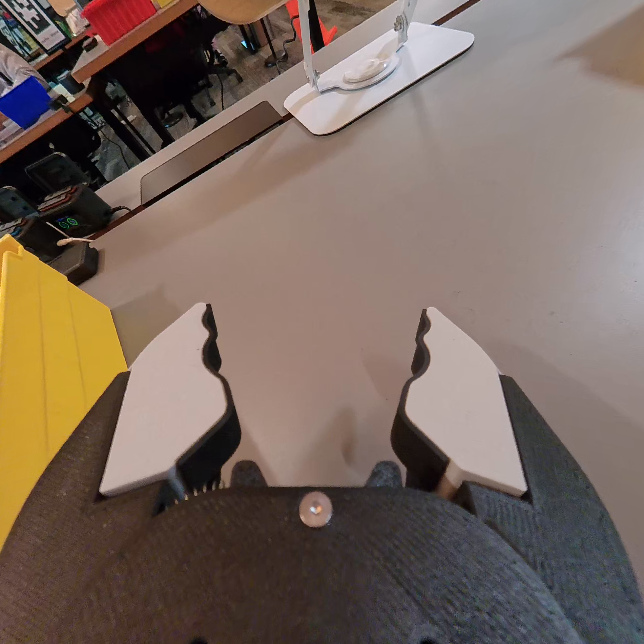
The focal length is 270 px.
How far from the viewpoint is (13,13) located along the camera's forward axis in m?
1.536

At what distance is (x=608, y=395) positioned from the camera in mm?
138

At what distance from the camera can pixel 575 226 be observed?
185mm

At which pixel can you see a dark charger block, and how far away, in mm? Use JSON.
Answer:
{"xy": [82, 260], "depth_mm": 351}

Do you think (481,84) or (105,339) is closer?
(105,339)

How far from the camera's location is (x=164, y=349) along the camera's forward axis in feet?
0.309

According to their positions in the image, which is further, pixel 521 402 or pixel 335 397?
pixel 335 397

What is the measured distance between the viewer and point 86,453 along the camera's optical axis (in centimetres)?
6.3

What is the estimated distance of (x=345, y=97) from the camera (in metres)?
0.368

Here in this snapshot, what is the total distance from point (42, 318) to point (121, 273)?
0.546 ft

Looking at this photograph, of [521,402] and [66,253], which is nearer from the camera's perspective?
[521,402]

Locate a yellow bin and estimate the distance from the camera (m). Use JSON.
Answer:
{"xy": [41, 350], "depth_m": 0.177}

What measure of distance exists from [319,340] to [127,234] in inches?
14.23

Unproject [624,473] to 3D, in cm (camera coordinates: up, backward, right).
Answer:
(-6.8, -12.3, 13.6)

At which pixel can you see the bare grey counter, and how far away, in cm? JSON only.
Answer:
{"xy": [400, 223], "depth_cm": 23.7}

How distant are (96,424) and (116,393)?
1.1cm

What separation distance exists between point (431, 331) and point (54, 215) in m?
0.549

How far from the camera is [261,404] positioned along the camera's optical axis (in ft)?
0.646

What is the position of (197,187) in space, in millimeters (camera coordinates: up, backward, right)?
(194, -392, -180)

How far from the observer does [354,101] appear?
35.6 centimetres
